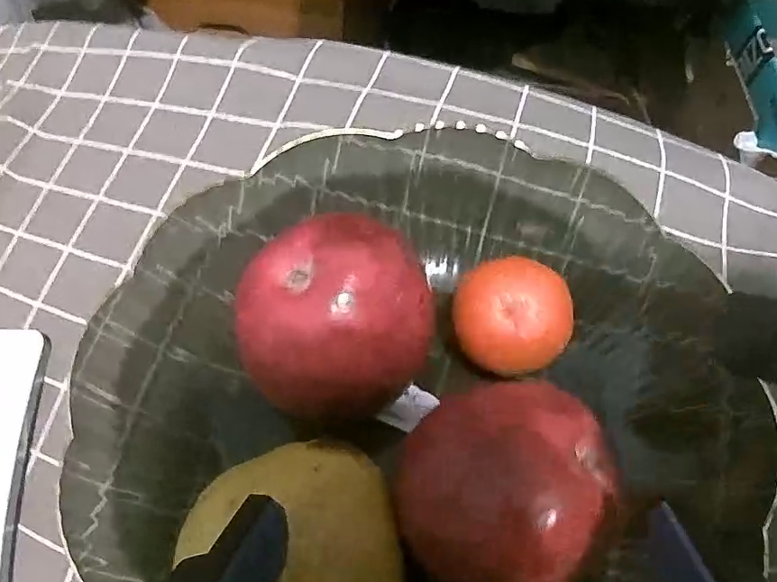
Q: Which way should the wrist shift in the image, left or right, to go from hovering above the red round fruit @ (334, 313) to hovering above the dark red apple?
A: Right
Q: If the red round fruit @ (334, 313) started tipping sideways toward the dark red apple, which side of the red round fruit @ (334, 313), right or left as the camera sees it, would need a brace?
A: Right
